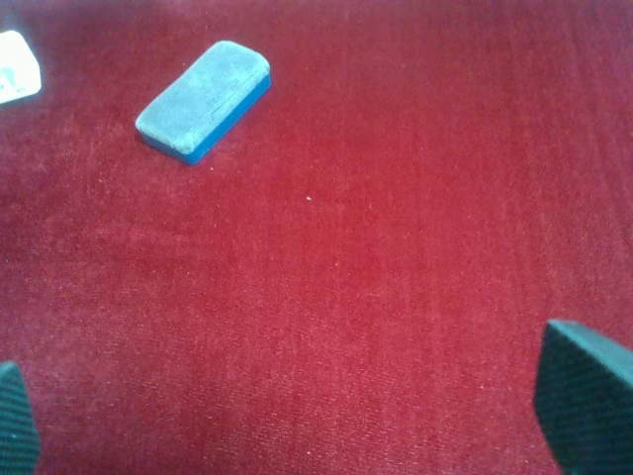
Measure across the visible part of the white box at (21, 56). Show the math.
Real size ~ 5.3 cm
Opposite edges: (21, 34), (21, 98)
Size in pixels = 98 - 34 = 64 px
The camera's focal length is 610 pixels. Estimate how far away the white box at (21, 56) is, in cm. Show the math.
Distance from the camera = focal length * real size / size in pixels = 610 * 5.3 / 64 = 50.5 cm
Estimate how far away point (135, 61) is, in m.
0.548
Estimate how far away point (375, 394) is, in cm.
36.6
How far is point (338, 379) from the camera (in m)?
0.372
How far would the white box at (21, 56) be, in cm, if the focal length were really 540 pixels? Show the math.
Distance from the camera = focal length * real size / size in pixels = 540 * 5.3 / 64 = 44.7 cm
